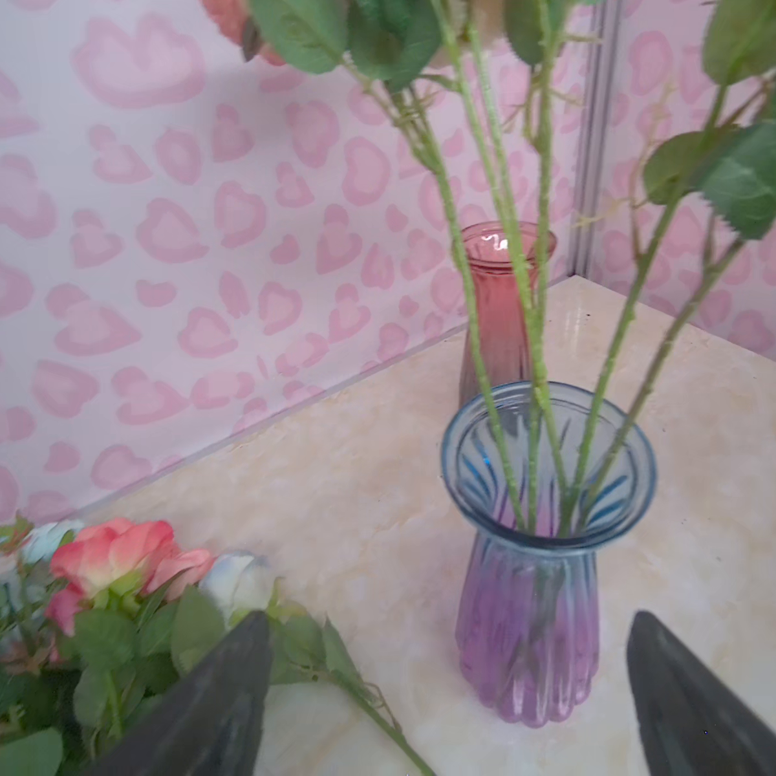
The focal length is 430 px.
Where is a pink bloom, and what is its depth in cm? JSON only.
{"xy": [119, 551], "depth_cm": 34.8}
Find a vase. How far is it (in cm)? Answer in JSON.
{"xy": [528, 612], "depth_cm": 24.1}
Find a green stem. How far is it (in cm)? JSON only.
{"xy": [394, 734], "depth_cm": 31.2}
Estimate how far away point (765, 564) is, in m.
0.384
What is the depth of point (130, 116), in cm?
39.9
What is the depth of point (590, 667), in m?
0.285
